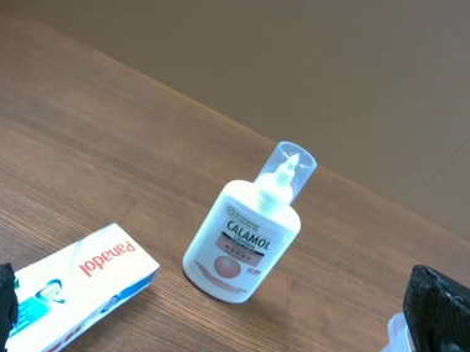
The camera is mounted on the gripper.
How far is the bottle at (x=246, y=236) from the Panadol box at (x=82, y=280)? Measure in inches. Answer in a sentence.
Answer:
The distance from the bottle at (x=246, y=236) to the Panadol box at (x=82, y=280) is 4.5 inches.
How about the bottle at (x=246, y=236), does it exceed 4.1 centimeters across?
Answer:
yes
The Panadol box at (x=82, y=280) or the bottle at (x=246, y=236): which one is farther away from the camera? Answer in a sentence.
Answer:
As for the Panadol box at (x=82, y=280) and the bottle at (x=246, y=236), the farther away is the bottle.
